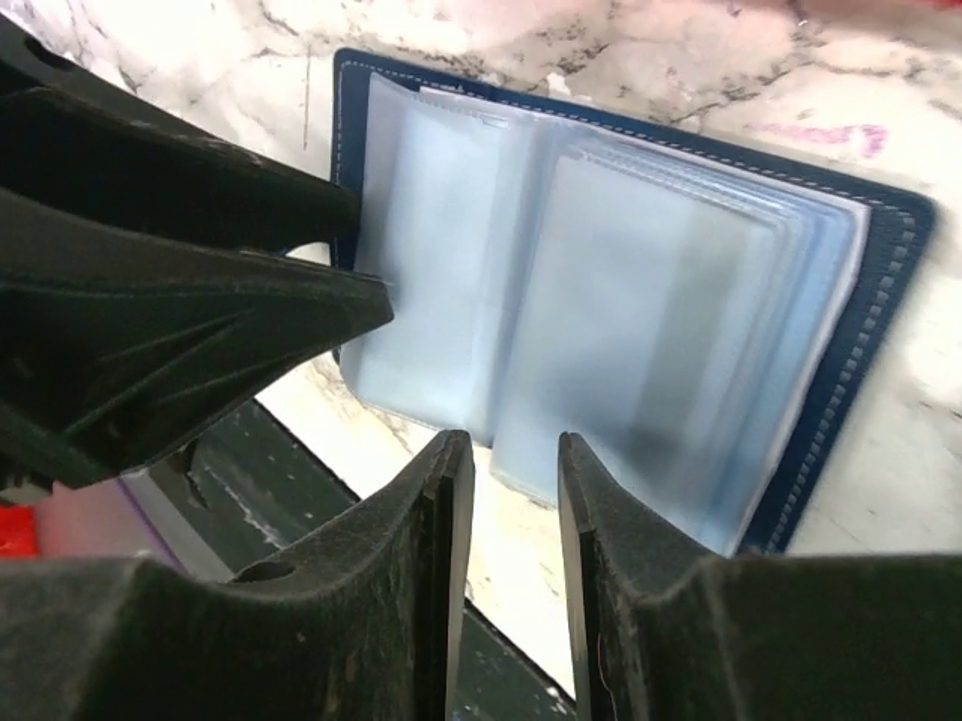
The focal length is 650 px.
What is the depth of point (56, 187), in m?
0.149
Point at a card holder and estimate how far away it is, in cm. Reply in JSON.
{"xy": [657, 271], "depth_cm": 14.2}
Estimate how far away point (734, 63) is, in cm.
13.0
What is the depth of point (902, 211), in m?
0.118
